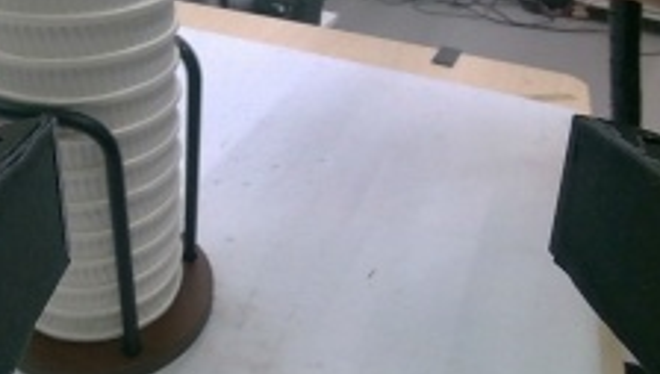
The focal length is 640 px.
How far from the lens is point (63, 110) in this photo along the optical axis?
20.6cm

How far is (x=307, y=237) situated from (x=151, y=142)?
151 mm

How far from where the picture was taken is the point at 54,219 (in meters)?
0.09

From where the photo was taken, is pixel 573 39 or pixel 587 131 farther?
pixel 573 39

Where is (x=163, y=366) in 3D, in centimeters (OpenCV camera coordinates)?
(-7.4, 7.9, 28.1)

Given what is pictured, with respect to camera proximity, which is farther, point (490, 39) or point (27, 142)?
point (490, 39)

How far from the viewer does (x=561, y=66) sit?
2243 mm

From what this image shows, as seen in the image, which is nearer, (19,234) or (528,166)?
(19,234)

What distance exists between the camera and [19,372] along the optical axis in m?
0.27

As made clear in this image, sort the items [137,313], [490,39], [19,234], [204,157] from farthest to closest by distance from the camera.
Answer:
1. [490,39]
2. [204,157]
3. [137,313]
4. [19,234]

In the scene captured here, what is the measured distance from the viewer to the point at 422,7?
2.65 metres

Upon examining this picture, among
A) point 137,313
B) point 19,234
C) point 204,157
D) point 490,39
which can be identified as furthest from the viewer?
point 490,39

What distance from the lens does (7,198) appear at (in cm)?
7.7

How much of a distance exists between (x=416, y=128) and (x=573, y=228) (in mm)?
398

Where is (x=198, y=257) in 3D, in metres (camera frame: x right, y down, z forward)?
(-0.068, 0.036, 0.326)

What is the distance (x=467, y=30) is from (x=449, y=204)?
2.17m

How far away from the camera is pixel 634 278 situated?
88 millimetres

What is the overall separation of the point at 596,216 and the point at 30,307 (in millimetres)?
80

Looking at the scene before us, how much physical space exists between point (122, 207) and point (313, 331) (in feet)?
0.41

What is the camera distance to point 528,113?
53.5cm

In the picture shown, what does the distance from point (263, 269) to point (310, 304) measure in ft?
0.11

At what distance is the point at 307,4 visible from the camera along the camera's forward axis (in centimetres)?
204.1

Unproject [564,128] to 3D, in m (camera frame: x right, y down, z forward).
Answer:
(0.180, -0.047, 0.521)
